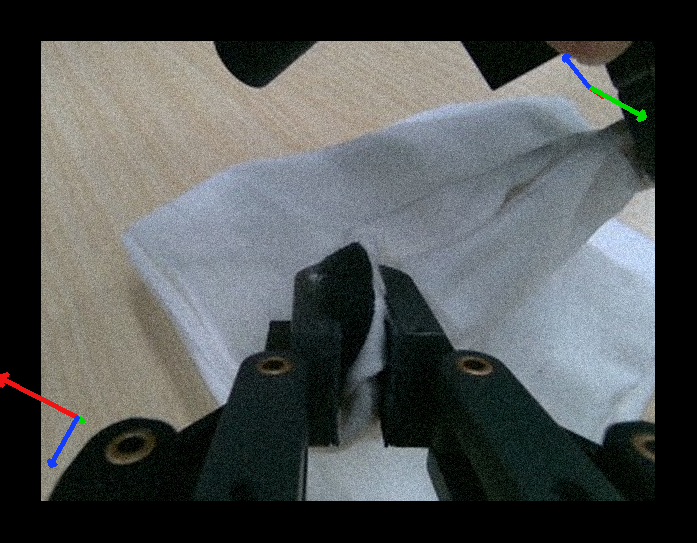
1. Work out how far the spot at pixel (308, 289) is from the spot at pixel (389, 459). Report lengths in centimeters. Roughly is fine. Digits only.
8
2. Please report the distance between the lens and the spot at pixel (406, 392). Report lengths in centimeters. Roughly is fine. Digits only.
8
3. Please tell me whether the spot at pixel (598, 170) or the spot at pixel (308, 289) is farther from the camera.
spot at pixel (598, 170)
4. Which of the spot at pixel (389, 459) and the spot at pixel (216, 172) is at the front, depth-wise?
spot at pixel (389, 459)
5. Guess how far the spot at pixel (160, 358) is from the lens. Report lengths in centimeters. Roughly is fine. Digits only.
16
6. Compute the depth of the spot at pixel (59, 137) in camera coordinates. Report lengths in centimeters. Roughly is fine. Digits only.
24
